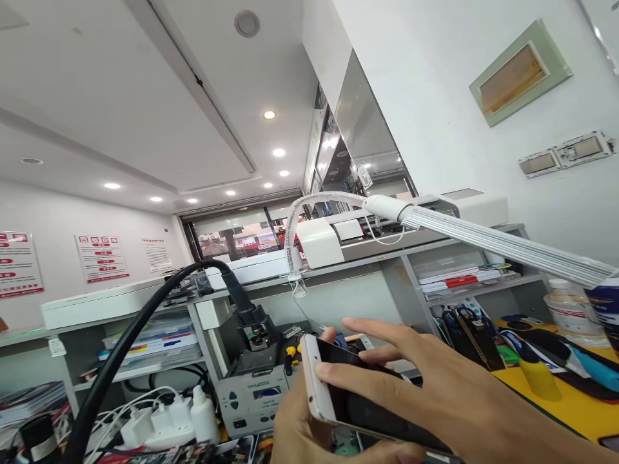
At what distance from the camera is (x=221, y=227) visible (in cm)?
617.9

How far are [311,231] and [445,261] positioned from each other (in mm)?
358

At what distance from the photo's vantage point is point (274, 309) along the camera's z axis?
654mm

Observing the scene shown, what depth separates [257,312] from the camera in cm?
47.3

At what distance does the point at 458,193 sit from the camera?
1.852ft

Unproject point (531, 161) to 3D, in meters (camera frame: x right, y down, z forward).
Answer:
(0.632, -0.268, 0.596)

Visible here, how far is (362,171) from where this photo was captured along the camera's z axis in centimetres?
113.8

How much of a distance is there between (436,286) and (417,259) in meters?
0.090

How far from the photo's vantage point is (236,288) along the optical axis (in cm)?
45.9

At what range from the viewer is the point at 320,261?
1.616 ft

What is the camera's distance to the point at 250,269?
1.601ft

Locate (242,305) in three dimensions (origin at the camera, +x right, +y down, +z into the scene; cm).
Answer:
(-15.1, 21.9, 46.5)

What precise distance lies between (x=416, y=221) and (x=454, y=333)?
44.0 cm

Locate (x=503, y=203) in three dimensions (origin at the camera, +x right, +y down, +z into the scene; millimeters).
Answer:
(479, -95, 517)

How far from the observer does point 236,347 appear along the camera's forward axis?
0.564m
